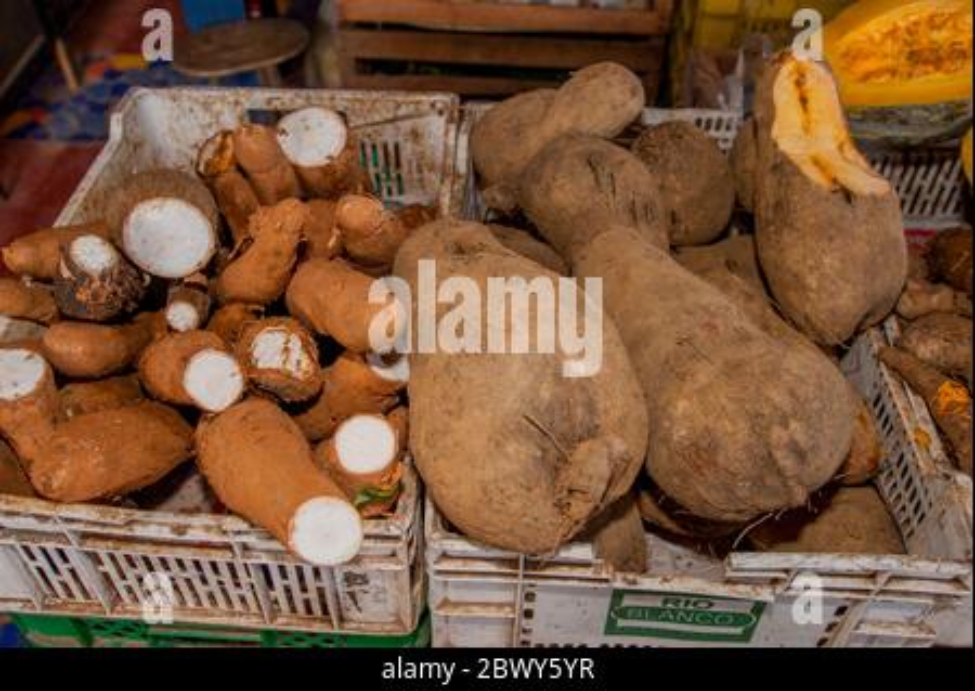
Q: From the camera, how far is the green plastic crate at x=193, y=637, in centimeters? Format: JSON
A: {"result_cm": 122.2}
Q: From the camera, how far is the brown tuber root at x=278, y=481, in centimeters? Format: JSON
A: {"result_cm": 105.4}
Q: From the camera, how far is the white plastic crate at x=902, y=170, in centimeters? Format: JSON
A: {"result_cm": 144.1}
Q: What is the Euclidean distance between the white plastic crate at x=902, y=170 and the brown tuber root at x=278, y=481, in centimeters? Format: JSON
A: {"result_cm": 80.2}
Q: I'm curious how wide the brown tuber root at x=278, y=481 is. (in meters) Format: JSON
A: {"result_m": 0.078}
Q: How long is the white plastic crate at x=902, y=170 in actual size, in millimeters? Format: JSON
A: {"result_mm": 564}
